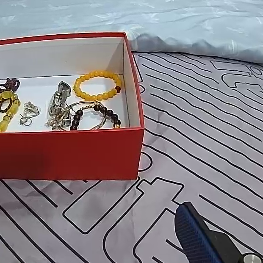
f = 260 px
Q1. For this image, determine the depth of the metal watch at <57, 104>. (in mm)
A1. About 302mm.

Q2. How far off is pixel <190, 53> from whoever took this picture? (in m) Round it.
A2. About 0.42m.

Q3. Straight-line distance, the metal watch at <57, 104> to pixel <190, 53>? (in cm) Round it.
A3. About 24cm.

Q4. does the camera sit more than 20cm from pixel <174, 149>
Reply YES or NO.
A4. YES.

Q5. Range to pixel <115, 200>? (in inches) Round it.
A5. About 9in.

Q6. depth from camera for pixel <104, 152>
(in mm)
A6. About 213mm.

